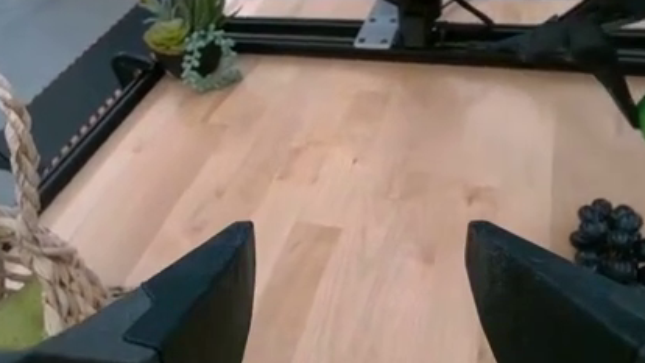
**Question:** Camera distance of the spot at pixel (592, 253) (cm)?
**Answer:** 41.0 cm

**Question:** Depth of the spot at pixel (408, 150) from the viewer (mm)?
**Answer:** 563 mm

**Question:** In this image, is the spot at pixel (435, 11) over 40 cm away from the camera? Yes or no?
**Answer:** yes

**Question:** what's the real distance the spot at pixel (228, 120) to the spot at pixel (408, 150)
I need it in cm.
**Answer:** 24.1 cm

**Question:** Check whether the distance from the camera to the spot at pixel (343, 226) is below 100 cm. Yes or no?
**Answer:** yes

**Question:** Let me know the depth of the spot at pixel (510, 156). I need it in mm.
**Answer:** 535 mm

